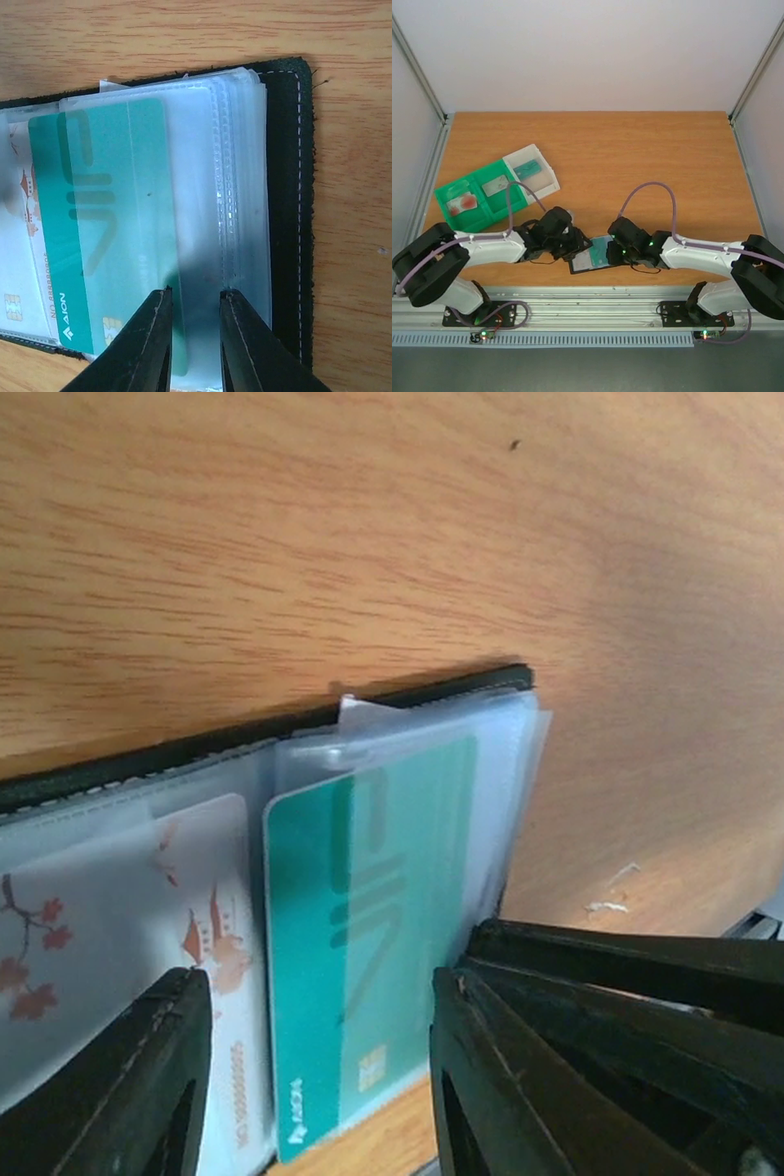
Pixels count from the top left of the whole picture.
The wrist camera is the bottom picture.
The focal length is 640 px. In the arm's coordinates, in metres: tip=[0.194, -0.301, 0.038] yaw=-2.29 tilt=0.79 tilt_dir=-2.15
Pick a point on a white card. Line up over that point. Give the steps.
White card: at (44, 956)
Going straight down, the gripper lands at: (233, 944)
Error right in the picture ~ -0.030 m
Error up in the picture ~ 0.012 m
Picture right, in the arm's axes = (cos(yaw), sin(yaw)) = (cos(-2.29), sin(-2.29)) = (-0.659, -0.752)
Picture up, in the arm's axes = (-sin(yaw), cos(yaw)) = (0.752, -0.659)
Move = error right * picture right + error up * picture up = -0.030 * (-0.659, -0.752) + 0.012 * (0.752, -0.659) = (0.029, 0.015) m
New position = tip + move = (0.194, -0.301) + (0.029, 0.015) = (0.223, -0.286) m
Distance to move = sqrt(0.029**2 + 0.015**2) = 0.033 m
Lined up already (within 0.02 m)? 0.033 >= 0.02, so no
